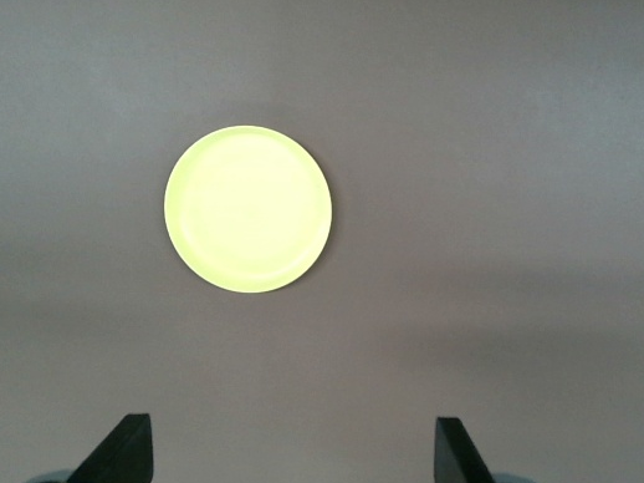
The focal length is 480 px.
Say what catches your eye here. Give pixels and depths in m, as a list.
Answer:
- yellow plate [249, 209]: 0.546 m

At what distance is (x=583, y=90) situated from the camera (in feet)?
1.703

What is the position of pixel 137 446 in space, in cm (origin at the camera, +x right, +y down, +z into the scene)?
(-5.3, 5.9, 13.8)

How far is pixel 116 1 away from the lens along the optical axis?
522 millimetres

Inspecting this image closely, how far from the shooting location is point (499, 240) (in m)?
0.546

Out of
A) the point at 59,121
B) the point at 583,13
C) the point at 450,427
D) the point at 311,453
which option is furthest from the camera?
the point at 311,453

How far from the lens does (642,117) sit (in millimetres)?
521

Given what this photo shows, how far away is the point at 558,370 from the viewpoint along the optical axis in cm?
56.5

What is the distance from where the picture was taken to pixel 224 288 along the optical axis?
56.4 centimetres

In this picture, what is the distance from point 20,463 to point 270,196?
470 mm

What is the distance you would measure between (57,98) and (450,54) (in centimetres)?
43.4

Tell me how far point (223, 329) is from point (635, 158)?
509 millimetres

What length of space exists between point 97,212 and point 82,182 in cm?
3.7

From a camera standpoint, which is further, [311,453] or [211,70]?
[311,453]

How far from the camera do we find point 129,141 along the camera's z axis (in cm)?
54.3

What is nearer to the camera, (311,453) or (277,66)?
(277,66)

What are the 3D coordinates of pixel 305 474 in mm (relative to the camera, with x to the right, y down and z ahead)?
(-21, 293, 595)

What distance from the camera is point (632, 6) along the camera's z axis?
1.658ft
